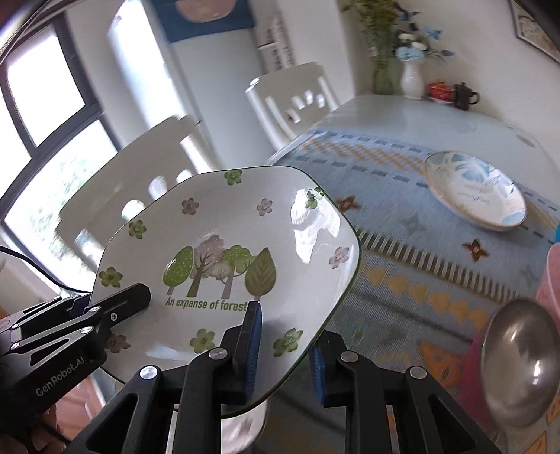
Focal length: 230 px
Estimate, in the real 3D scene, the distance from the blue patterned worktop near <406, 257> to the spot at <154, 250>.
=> about 0.260 m
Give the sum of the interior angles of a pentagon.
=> The interior angles of a pentagon add up to 540 degrees.
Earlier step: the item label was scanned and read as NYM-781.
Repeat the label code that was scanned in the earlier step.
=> The scanned label code was NYM-781.
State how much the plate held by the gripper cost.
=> Can't tell from the photo.
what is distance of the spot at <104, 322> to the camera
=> about 0.098 m
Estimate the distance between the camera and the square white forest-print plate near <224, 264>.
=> about 0.158 m
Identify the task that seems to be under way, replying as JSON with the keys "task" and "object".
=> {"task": "holding and moving a piece of tableware with a gripper", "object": "white plate with a tree print"}
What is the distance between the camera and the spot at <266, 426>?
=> about 0.143 m
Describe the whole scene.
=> A black gripper holds a white plate decorated with trees and flowers above a table with a blue patterned covering. Another plate and a shiny metal cup are on the table, with vases of flowers at the far end. White chairs stand along the side near a bright window.
